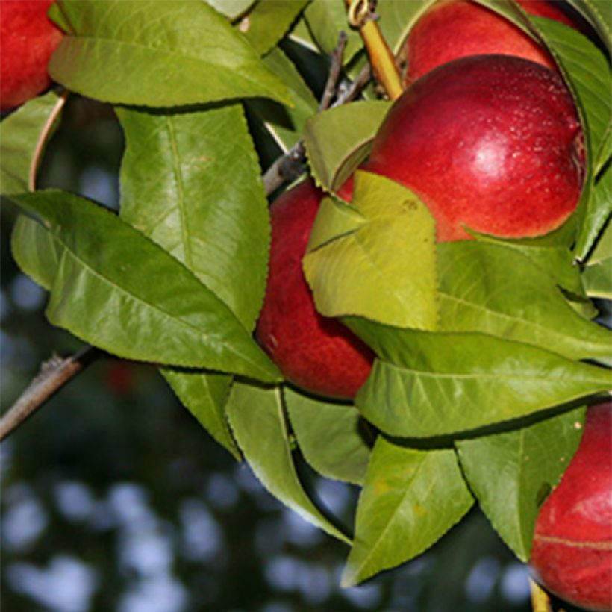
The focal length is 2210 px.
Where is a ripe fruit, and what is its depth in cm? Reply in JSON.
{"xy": [297, 313], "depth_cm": 69.5}
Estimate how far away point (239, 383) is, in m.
0.727
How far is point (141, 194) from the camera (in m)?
0.696
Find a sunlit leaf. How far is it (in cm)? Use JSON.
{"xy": [136, 292], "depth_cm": 66.7}
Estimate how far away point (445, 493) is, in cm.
67.4
